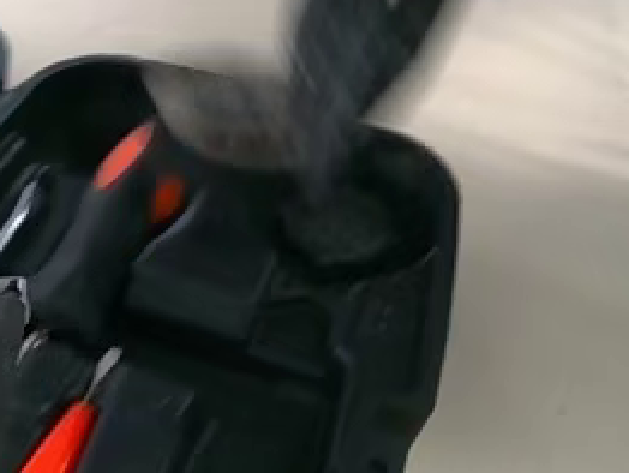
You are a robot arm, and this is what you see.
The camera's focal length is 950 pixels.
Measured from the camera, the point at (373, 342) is 236 millimeters away.
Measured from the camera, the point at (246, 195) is 262 millimeters away.
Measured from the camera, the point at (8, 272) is 240 millimeters away.
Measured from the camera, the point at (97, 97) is 290 millimeters away.
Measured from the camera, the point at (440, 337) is 240 millimeters away.
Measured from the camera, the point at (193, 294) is 235 millimeters away.
